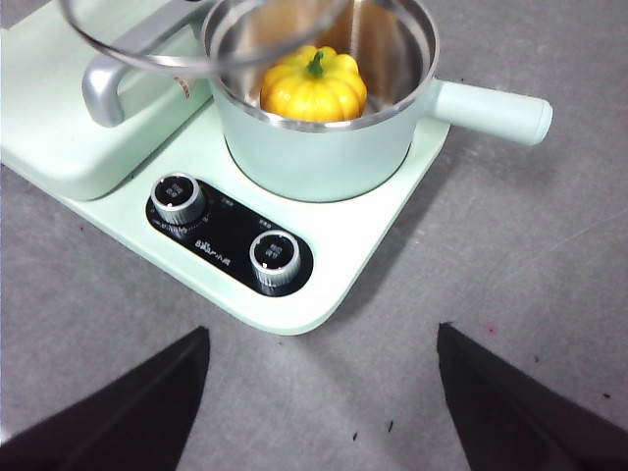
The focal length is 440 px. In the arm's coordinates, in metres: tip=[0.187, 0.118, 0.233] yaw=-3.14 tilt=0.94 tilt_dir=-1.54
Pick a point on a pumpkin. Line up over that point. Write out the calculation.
Pumpkin: pixel (314, 87)
Spot straight below the gripper: (331, 445)
Gap right in the image ≈ -0.011 m
Gap up in the image ≈ 0.220 m
Image right, in the arm's axes = (cos(yaw), sin(yaw)) = (cos(-3.14), sin(-3.14)) = (-1.000, -0.002)
Image up, in the arm's axes = (-sin(yaw), cos(yaw)) = (0.002, -1.000)
Move = gap right × image right + gap up × image up = -0.011 × (-1.000, -0.002) + 0.220 × (0.002, -1.000) = (0.011, -0.220) m
New position = tip + move = (0.187, 0.118) + (0.011, -0.220) = (0.198, -0.102) m
Length of the move = √(0.011² + (-0.220)²) = 0.220 m
Lined up already (within 0.02 m)? 0.220 ≥ 0.02, so no
